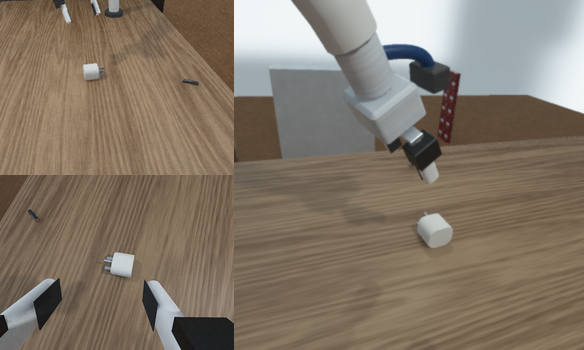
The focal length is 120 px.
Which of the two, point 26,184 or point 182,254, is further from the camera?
point 26,184

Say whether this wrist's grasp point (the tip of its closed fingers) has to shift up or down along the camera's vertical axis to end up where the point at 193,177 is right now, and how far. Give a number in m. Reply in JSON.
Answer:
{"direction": "up", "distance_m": 0.245}

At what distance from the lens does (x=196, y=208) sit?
0.285 metres

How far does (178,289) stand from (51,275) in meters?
0.282

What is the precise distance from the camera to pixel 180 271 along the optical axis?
0.821 ft

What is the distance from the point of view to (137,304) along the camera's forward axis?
24.3cm

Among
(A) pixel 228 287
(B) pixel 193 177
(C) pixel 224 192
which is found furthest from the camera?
(B) pixel 193 177

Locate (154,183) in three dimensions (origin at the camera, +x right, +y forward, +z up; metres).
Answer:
(0.101, 0.318, 0.211)

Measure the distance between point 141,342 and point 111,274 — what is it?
145 millimetres

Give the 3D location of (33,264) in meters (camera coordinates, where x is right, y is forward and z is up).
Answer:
(-0.206, 0.294, -0.006)

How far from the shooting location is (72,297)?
0.262 metres

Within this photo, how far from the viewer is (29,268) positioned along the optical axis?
0.293m

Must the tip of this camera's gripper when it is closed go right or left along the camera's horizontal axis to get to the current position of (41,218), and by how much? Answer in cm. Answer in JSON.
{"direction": "left", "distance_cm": 19.8}

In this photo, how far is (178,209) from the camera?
0.949 feet

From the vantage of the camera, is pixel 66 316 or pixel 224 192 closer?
pixel 66 316

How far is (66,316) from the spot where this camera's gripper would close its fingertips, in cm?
19.9

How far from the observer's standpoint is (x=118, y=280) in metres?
0.260

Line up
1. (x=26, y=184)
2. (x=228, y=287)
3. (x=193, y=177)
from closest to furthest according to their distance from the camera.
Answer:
(x=228, y=287)
(x=193, y=177)
(x=26, y=184)

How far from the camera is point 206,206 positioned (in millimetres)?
283

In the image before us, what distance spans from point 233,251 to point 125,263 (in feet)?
0.751

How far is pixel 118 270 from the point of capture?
0.752 feet

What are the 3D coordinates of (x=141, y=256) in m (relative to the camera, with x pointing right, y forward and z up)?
(0.056, 0.269, 0.014)

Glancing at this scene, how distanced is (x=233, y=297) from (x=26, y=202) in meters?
0.562

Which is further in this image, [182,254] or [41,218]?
[41,218]

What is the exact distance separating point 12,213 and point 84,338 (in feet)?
1.297

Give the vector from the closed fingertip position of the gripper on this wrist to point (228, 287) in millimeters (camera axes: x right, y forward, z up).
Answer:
(230, 130, -26)

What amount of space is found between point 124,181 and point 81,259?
24.7cm
